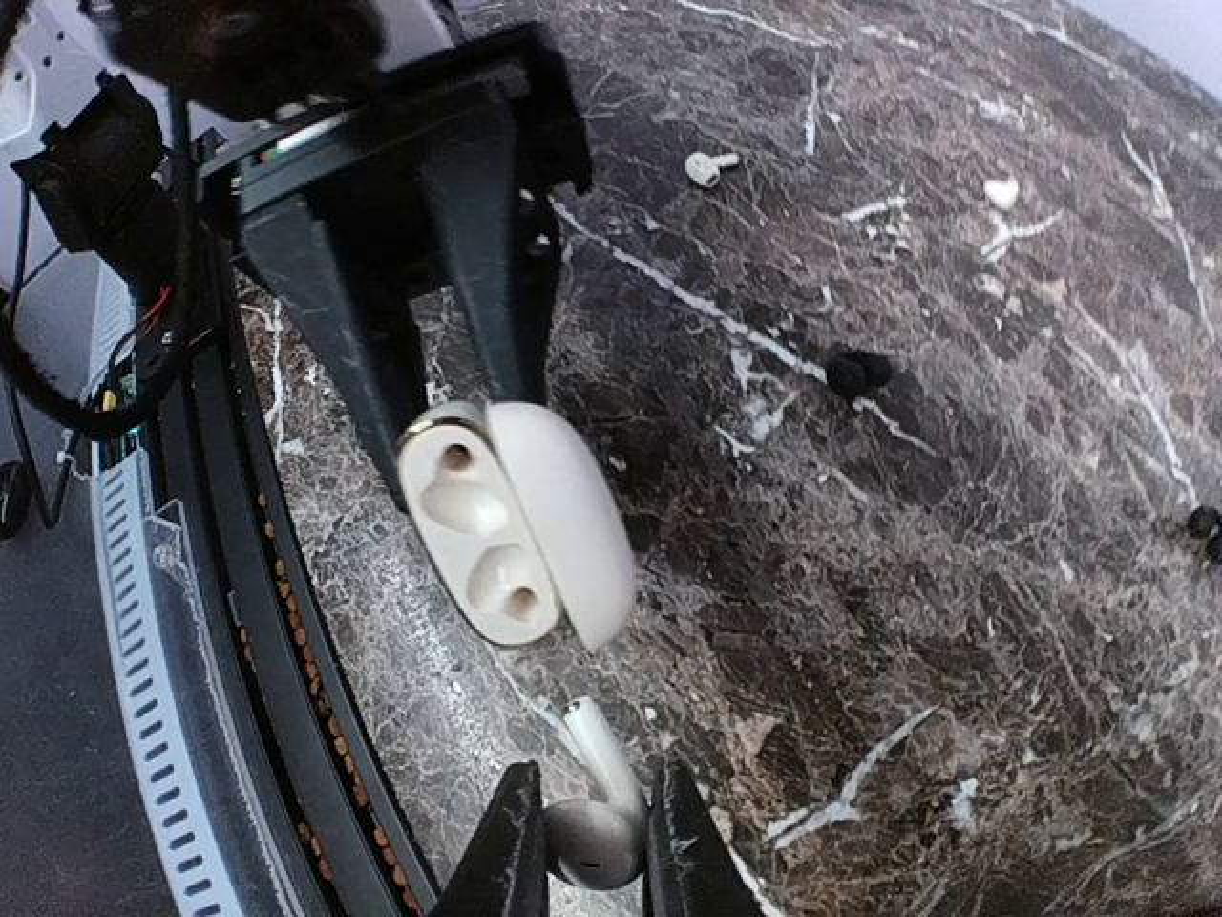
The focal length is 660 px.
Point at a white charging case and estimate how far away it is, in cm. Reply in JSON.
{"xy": [510, 463], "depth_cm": 11.4}
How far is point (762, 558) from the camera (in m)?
0.228
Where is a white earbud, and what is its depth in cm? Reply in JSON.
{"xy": [604, 845], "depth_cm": 7.3}
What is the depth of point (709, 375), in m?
0.266
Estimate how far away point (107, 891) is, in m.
0.202
